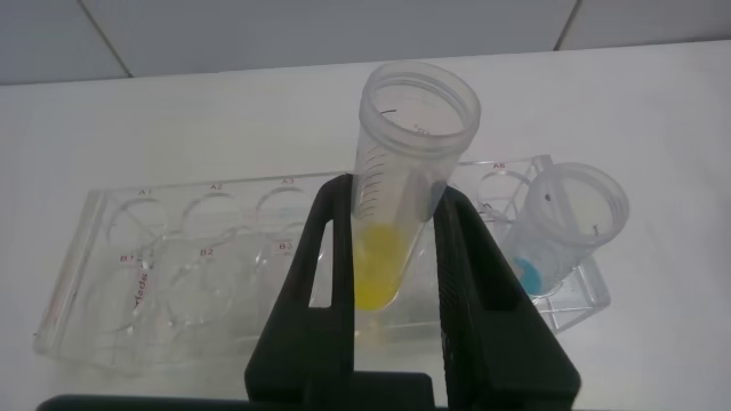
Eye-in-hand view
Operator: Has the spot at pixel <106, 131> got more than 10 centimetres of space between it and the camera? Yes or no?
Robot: Yes
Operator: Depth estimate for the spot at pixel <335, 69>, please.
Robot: Approximately 34.4 centimetres
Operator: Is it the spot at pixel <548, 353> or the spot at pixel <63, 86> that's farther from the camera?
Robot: The spot at pixel <63, 86>
